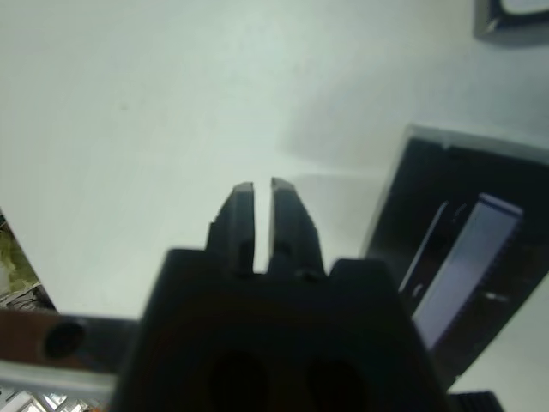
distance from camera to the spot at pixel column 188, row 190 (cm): 17.3
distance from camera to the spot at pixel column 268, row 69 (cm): 11.6
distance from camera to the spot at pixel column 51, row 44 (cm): 17.7
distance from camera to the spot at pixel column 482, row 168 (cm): 9.1
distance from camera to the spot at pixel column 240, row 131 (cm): 13.6
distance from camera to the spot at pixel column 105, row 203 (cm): 23.0
